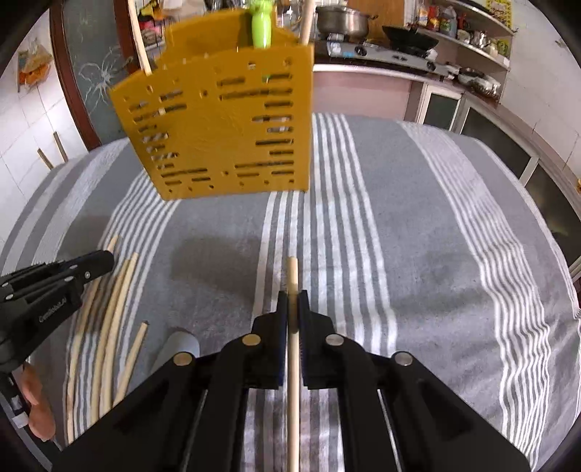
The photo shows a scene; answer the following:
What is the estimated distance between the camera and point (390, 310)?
0.13 metres

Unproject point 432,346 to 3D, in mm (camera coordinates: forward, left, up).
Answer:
(110, -90, -69)

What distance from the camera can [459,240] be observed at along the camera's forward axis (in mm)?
157

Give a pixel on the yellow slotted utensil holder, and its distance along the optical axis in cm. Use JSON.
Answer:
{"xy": [218, 127], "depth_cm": 14.4}

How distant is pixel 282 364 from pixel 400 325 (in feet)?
0.30

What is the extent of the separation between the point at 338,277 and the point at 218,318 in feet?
0.27

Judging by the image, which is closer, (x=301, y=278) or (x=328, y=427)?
(x=328, y=427)

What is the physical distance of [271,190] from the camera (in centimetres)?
20.0

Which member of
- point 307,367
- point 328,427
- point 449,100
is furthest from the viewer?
point 449,100

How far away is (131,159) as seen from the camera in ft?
0.82

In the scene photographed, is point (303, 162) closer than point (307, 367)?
No

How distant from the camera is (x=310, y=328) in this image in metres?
0.08

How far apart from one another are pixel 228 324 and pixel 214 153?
12.9 cm

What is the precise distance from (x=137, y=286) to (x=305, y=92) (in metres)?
0.19

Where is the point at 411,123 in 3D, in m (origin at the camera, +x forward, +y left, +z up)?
(0.285, -0.192, 0.182)

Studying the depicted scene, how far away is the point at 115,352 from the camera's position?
0.360 feet

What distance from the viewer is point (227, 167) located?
0.18 m

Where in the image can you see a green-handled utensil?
(261, 26)

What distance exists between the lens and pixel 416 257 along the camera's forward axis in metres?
0.15
